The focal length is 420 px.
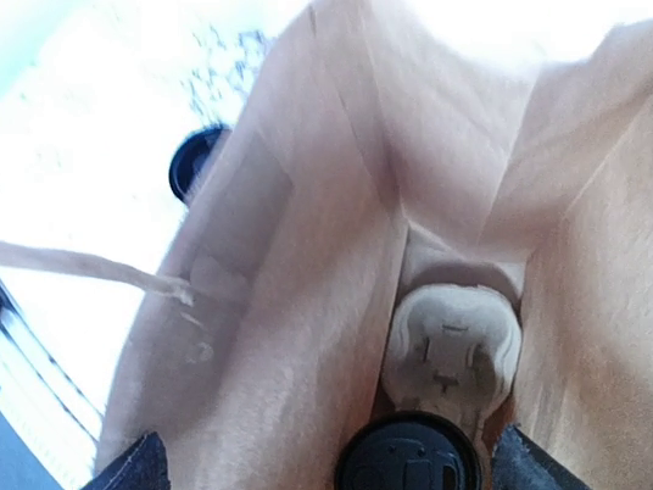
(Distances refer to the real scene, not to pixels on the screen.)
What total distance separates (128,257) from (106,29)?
12.91 inches

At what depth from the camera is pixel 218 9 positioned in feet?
1.479

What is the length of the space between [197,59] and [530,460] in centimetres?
49.0

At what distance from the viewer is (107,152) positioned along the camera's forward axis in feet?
1.390

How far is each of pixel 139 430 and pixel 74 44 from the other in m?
0.587

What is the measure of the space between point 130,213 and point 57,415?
0.779 feet

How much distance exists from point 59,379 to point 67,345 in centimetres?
4.1

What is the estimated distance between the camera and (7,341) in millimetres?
387

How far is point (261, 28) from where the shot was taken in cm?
44.2

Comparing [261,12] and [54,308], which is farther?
[261,12]

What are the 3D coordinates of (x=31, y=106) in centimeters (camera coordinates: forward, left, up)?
(45.2, 40.0, 18.8)

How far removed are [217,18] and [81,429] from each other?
49.3cm

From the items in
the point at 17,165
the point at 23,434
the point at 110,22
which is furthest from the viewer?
the point at 110,22

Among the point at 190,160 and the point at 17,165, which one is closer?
the point at 190,160

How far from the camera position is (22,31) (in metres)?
0.461

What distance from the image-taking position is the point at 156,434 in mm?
92

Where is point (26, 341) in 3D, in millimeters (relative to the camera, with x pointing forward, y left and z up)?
(386, 342, -110)

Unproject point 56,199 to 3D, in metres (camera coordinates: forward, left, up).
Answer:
(0.418, 0.313, 0.053)

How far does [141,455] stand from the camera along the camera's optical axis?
0.263ft

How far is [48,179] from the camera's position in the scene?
424mm

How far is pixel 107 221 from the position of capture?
0.407 metres

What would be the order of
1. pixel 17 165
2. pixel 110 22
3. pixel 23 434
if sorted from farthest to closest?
pixel 110 22 → pixel 17 165 → pixel 23 434

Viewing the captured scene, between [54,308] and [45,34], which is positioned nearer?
[54,308]
